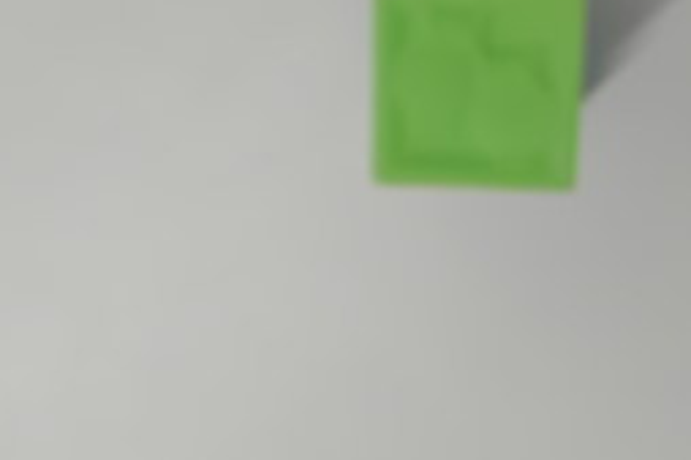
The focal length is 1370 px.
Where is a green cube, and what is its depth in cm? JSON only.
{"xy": [480, 44], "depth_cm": 35.5}
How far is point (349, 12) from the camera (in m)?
0.453
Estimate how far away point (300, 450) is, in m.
0.499
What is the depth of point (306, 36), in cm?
45.6
